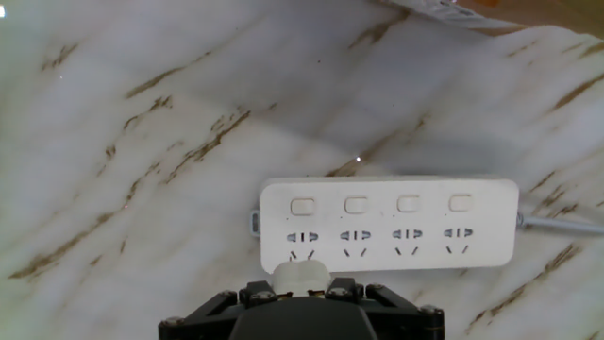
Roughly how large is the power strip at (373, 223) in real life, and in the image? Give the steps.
Physical size: about 20.5 cm
Endpoints: (262, 225), (515, 221)
Size in the image = sqrt((515 - 262)^2 + (225 - 221)^2) = 253 px
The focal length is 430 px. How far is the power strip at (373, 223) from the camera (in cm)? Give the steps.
Distance = focal length * physical size / size in the image = 430 * 20.5 / 253 = 34.8 cm
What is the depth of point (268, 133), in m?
0.341
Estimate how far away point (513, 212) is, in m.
0.346
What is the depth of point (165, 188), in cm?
34.0
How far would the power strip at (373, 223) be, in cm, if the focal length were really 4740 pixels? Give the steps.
Distance = focal length * physical size / size in the image = 4740 * 20.5 / 253 = 384.1 cm
